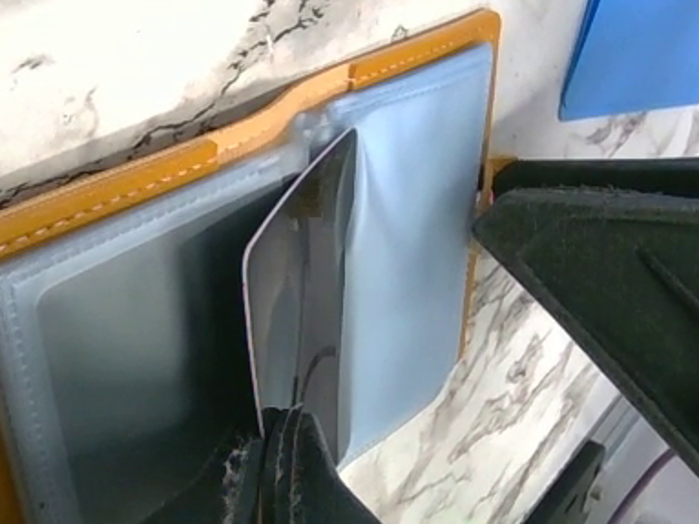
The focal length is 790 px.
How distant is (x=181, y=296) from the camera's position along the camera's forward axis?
12.7 cm

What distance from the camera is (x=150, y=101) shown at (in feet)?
0.396

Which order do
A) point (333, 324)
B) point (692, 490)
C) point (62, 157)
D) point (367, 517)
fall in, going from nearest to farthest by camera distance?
point (367, 517) → point (62, 157) → point (333, 324) → point (692, 490)

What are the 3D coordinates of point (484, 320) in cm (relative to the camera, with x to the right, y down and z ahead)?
(4.4, 2.0, 26.2)

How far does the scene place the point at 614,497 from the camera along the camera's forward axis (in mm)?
569

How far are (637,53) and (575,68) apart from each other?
5.1 cm

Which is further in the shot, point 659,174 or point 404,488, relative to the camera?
point 404,488

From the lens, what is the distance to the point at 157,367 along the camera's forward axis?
0.127 meters

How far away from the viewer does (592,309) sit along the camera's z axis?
18.1 cm

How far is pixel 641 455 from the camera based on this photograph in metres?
0.596

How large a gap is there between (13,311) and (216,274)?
0.123 ft

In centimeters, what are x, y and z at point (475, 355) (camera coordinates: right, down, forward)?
(4.2, 3.2, 26.5)

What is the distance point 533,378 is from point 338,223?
19.8cm

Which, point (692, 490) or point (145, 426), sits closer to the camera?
point (145, 426)

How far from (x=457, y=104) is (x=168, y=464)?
0.102 meters

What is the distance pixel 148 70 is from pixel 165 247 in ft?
0.086

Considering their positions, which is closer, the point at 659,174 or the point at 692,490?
the point at 659,174

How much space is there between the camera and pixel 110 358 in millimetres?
118

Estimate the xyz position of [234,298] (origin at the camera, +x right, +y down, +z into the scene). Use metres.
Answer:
(-0.020, 0.007, 0.137)

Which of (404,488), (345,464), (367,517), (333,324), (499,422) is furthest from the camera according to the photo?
(499,422)

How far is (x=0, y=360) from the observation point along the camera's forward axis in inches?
4.04

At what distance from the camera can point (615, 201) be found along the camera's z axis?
174mm
